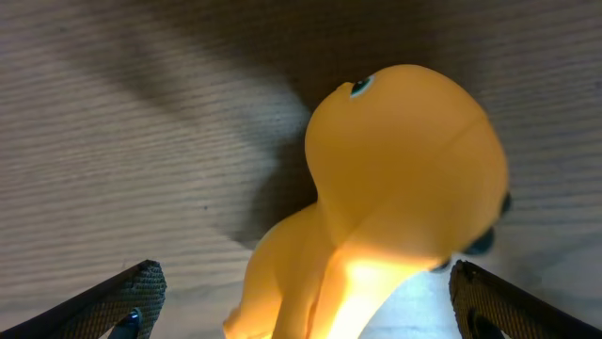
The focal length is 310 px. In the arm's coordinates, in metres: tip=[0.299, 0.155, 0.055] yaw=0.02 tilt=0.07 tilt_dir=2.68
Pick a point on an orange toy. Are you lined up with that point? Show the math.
Orange toy: pixel (406, 160)
Where the gripper would land: (301, 262)
Offset right in the picture: about 0.028 m
Offset up in the picture: about 0.038 m
Picture right, in the arm's axes = (cos(yaw), sin(yaw)) = (cos(0.02), sin(0.02)) = (1.000, 0.020)
Picture up, in the arm's axes = (-sin(yaw), cos(yaw)) = (-0.020, 1.000)
Move = offset right * picture right + offset up * picture up = 0.028 * (1.000, 0.020) + 0.038 * (-0.020, 1.000) = (0.027, 0.039) m
Target = tip + move = (0.299, 0.155) + (0.027, 0.039) = (0.326, 0.194) m
Distance to move = sqrt(0.027^2 + 0.039^2) = 0.047 m
Lined up (within 0.02 m)? 0.047 >= 0.02, so no
